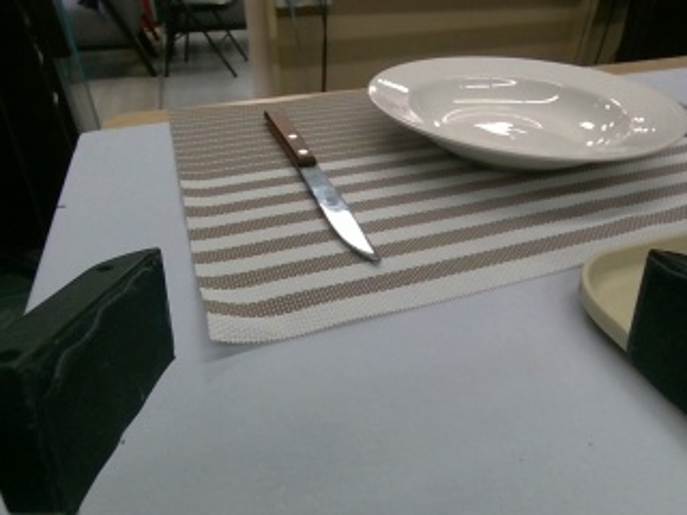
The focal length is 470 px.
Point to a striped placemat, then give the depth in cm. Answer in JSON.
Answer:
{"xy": [260, 226], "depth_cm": 25.3}

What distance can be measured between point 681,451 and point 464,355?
74mm

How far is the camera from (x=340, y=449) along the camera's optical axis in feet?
0.493

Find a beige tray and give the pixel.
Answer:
(636, 282)

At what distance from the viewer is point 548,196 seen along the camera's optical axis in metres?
0.280

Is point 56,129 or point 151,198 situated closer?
point 151,198

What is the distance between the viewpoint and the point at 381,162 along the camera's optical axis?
1.047ft

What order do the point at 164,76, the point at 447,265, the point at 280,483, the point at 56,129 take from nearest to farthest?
the point at 280,483 < the point at 447,265 < the point at 56,129 < the point at 164,76

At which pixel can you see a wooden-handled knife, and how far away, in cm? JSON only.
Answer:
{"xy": [320, 183], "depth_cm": 28.6}

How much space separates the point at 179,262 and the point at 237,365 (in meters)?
0.074

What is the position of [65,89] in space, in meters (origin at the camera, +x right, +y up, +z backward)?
(-0.717, 0.435, -1.203)

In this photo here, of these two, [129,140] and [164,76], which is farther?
[164,76]

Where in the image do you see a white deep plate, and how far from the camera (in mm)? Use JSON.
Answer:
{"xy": [529, 110], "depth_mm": 380}

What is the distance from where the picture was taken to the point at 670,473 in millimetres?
141

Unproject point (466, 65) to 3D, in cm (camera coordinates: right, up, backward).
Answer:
(10.8, 16.8, -40.5)

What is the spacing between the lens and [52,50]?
1161 millimetres

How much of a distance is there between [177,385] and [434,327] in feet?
0.336

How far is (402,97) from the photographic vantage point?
344 millimetres

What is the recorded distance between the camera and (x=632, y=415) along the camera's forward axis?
15.8 cm

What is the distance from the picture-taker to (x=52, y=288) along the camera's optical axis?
21.3cm

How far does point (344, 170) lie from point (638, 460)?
0.735 ft
